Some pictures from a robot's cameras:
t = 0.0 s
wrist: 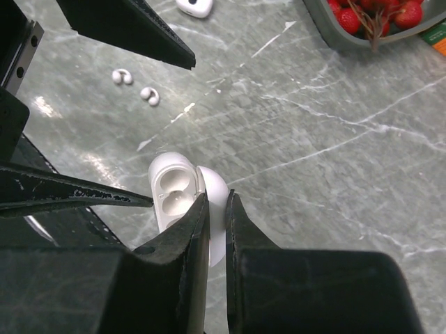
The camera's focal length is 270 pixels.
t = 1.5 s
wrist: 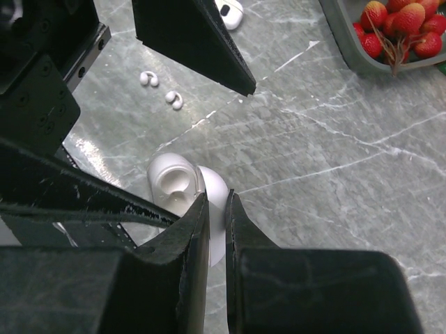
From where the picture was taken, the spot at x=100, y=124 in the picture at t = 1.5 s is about 40.1 cm away.
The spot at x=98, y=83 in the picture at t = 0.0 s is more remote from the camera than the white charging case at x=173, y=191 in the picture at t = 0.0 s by 25.5 cm.
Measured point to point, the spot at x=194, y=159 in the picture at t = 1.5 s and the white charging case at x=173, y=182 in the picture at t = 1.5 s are 27.9 cm apart.
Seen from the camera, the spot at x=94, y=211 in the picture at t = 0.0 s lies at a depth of 39.0 cm.
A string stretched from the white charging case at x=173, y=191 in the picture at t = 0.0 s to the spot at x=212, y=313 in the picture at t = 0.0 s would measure 6.2 cm.
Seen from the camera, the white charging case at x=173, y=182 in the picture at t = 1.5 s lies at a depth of 14.0 cm.
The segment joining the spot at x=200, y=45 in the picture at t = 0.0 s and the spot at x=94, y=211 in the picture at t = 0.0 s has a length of 29.4 cm.
